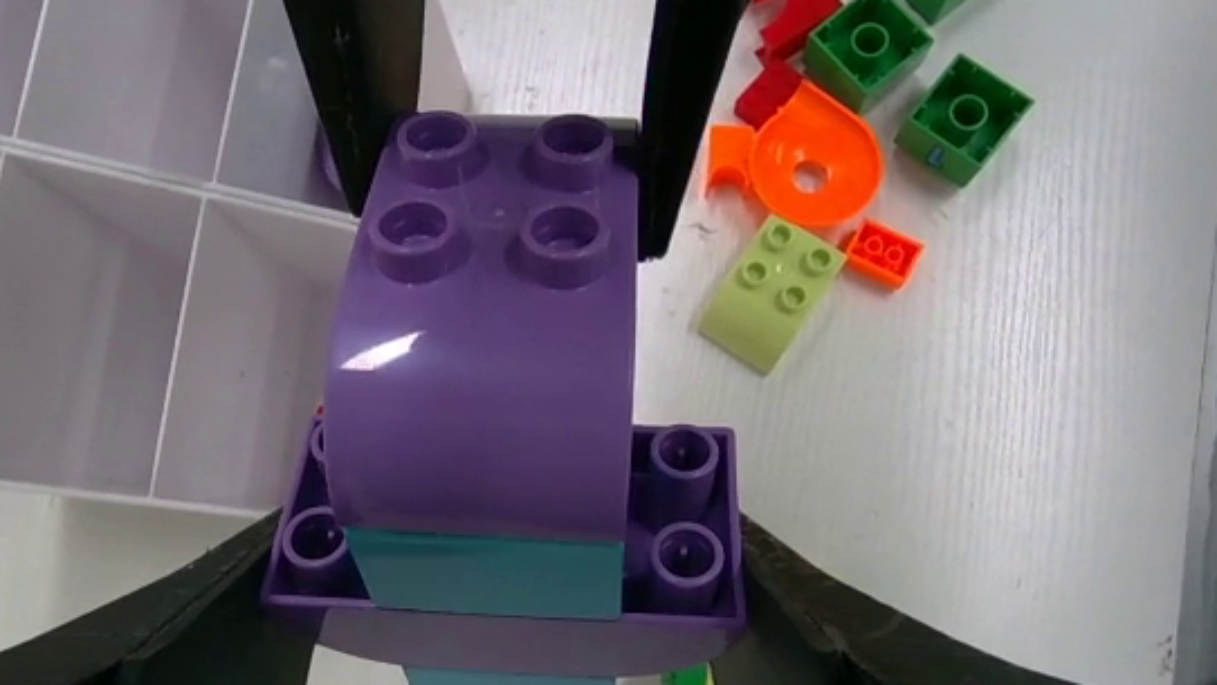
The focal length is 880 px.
### Which way in the image, up or down, should the robot move the purple brick located at (x=481, y=349) to put it at the white six-compartment container located at (x=81, y=225)?
Up

### To get to the purple brick located at (x=481, y=349), which way along the depth axis does the white six-compartment container located at (x=81, y=225) move, closer to the camera or farther from it?
Closer

### When the purple brick located at (x=481, y=349) is moved to the white six-compartment container located at (x=81, y=225), does it go right or left in the photo?
Left

### Please say whether the purple brick located at (x=481, y=349) is too wide for gripper fingers that open to 1.7 cm.
Yep

